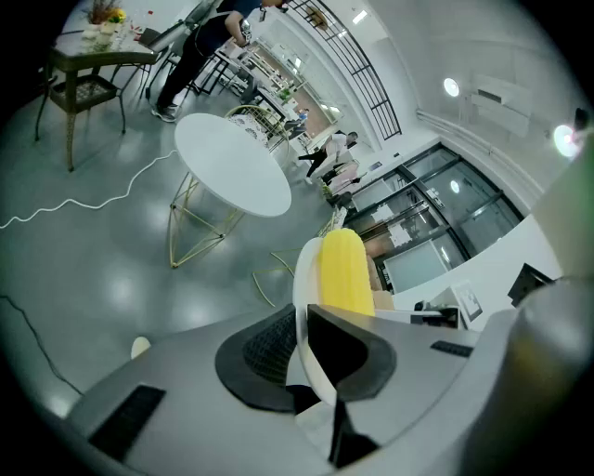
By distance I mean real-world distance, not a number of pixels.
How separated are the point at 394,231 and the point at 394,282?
4.347 ft

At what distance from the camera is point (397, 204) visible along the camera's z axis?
3451mm

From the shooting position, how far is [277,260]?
1.339 metres

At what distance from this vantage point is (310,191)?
3652 millimetres

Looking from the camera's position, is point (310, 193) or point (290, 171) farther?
point (310, 193)

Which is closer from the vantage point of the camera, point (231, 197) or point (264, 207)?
point (231, 197)

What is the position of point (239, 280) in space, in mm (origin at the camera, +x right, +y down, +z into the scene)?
(-413, 302, 923)

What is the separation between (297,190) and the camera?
111.54 inches

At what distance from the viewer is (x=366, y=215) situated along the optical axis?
4.008 meters

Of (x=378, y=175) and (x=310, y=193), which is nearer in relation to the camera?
(x=310, y=193)

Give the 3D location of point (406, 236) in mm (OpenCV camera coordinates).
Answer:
(2708, -19, 3004)

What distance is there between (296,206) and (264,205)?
1996mm

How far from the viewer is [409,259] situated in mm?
2770

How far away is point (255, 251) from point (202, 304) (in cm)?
59.9

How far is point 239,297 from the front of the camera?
85.9 centimetres

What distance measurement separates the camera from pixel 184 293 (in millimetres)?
598

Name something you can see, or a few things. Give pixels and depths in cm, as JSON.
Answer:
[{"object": "corn", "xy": [343, 272], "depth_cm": 13.0}]

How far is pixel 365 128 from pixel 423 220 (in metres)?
3.500
